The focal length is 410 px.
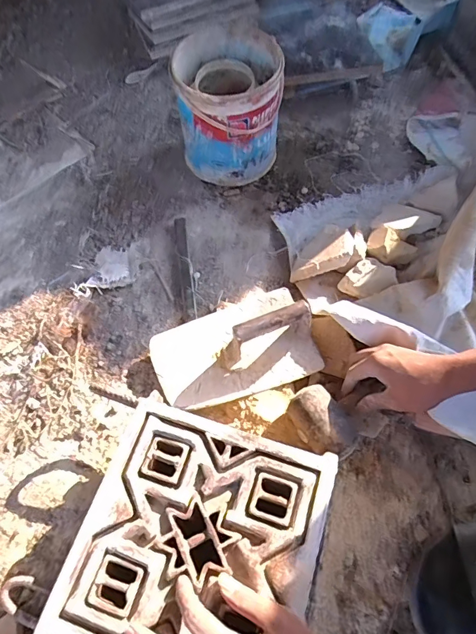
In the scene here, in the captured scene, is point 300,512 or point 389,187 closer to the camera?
point 300,512

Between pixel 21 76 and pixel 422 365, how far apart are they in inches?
41.35

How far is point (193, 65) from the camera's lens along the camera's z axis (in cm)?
68.2

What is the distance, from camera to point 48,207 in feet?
2.557

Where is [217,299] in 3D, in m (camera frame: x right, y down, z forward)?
(-0.034, -0.029, 0.673)

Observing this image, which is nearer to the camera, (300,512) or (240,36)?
(300,512)

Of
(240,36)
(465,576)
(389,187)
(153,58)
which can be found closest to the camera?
(465,576)

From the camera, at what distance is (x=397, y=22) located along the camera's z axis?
914 mm

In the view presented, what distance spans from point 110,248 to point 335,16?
71.2cm

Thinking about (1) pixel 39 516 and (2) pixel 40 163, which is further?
(2) pixel 40 163

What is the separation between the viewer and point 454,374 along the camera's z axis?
446 millimetres

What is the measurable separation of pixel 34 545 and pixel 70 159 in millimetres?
687

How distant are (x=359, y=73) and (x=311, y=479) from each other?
813 millimetres

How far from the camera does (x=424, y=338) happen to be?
52.5 cm

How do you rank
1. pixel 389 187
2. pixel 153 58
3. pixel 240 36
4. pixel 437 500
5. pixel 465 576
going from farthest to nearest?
pixel 153 58 > pixel 389 187 > pixel 240 36 > pixel 437 500 > pixel 465 576

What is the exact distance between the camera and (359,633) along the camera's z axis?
1.567 ft

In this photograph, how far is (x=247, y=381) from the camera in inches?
22.90

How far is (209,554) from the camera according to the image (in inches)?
15.79

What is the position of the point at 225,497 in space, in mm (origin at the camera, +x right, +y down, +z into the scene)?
(-13, 187, 430)

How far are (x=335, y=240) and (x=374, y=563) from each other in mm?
446

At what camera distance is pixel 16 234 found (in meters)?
0.753

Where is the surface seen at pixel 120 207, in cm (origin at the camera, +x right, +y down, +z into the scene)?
(-21.9, -20.5, 77.2)

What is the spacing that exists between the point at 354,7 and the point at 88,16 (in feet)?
2.132
